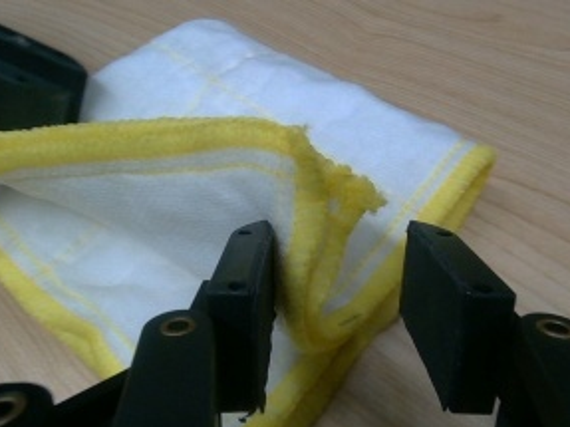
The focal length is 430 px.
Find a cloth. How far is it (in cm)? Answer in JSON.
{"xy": [229, 140], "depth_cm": 8.9}
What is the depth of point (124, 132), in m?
0.092
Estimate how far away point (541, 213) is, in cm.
15.1
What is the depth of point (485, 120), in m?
0.178
